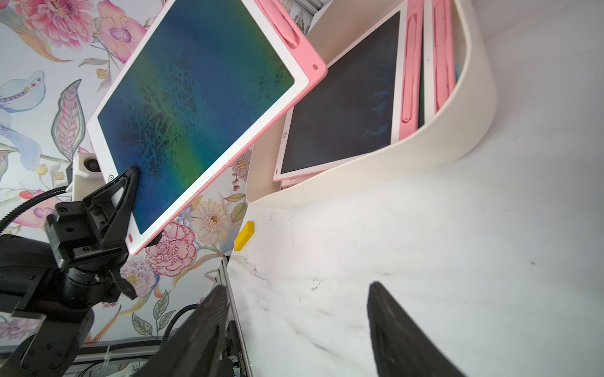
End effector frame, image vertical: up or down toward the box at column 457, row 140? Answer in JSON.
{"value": "up"}

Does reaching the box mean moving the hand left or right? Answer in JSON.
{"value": "right"}

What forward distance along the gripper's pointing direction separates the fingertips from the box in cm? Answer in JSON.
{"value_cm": 9.3}

